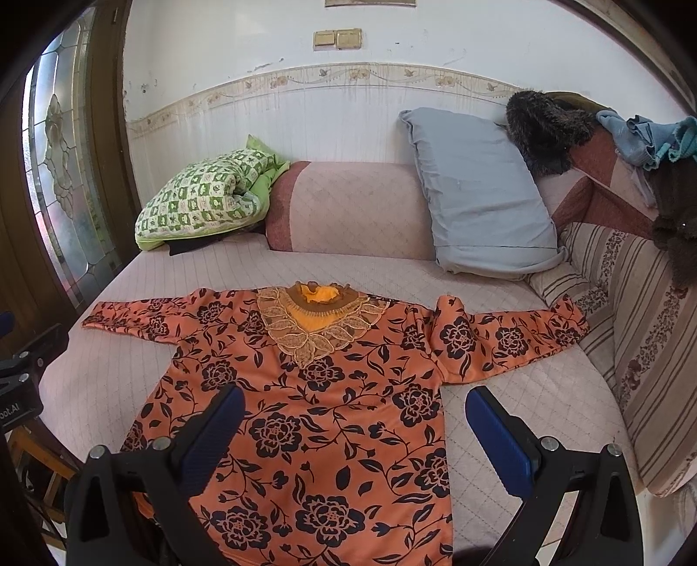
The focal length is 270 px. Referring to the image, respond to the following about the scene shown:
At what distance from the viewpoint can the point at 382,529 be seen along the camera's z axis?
238 millimetres

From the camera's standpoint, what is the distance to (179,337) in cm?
46.1

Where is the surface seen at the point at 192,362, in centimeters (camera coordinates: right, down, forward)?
(-28.8, 10.6, 42.3)

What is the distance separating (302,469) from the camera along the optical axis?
0.977 feet

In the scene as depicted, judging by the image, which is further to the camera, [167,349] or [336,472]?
[167,349]

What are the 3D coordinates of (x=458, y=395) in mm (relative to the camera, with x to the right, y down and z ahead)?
(177, 148, 389)

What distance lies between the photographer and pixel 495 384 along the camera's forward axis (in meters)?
0.398

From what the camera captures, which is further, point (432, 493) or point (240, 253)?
point (240, 253)

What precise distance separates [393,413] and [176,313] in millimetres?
497

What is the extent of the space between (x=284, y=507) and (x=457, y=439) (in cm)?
25.8

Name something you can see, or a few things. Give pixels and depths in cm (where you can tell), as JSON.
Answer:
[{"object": "grey pillow", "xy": [479, 192], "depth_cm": 60.2}, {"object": "green checked pillow", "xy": [205, 200]}, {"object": "lace collar", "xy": [316, 322]}, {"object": "pink quilted bed cover", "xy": [100, 379]}, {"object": "pink bolster", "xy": [349, 205], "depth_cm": 71.9}]

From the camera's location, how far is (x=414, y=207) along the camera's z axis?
27.50 inches

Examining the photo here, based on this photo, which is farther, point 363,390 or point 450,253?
point 450,253

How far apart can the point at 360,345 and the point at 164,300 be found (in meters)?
0.498

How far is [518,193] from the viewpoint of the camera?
0.595 metres

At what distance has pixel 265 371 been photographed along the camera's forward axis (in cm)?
42.4

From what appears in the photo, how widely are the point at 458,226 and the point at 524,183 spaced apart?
293 mm

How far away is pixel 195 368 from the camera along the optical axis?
1.360 feet
